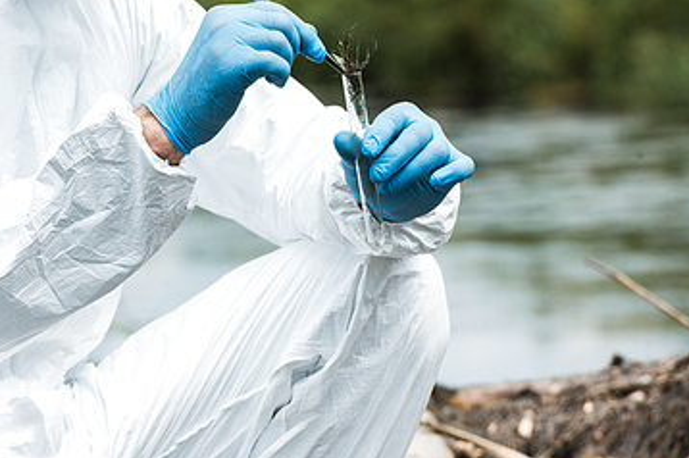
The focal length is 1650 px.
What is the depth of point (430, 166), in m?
1.413
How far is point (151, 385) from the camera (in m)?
1.499
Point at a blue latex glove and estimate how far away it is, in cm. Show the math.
Pixel: (229, 68)
Opposite edges: (162, 126), (293, 14)
Apparent size = sqrt((293 - 162)**2 + (126 - 14)**2) = 172 px
True size ~ 14.0 cm
Depth = focal length * true size / apparent size = 1650 * 14.0 / 172 = 134.3 cm
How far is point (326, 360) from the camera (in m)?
1.523
